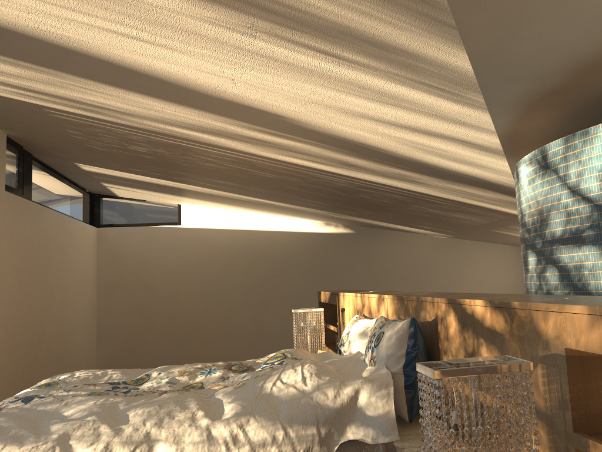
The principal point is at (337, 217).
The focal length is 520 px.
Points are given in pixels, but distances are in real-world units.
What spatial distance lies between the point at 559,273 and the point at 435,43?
1352 millimetres

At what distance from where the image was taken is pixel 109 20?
2.29 m

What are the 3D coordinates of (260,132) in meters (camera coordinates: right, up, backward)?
(-0.54, 0.61, -3.69)

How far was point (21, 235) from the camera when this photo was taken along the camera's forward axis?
186 inches

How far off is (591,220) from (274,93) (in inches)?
70.1

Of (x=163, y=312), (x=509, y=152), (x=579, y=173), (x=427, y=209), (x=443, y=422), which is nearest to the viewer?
(x=443, y=422)

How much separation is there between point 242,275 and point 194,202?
1.23m

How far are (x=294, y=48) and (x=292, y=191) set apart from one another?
3358 mm

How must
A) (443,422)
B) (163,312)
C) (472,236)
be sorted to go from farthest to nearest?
(472,236)
(163,312)
(443,422)

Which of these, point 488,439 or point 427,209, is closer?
point 488,439

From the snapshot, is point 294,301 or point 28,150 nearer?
point 28,150

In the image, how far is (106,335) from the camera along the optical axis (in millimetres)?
7000

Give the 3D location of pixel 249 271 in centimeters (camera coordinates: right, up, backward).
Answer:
(-126, -76, -744)

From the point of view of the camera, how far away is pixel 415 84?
103 inches

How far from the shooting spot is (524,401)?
3.97 feet

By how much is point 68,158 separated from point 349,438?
4452 mm

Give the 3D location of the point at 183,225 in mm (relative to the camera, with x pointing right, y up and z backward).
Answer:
(-2187, -98, -7366)

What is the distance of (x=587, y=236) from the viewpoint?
98.2 inches

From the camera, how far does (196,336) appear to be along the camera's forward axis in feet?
23.6

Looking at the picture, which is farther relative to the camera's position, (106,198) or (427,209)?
(106,198)

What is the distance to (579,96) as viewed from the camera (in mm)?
2765

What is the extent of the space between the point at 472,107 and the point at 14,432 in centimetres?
254

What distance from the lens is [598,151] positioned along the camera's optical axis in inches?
95.9
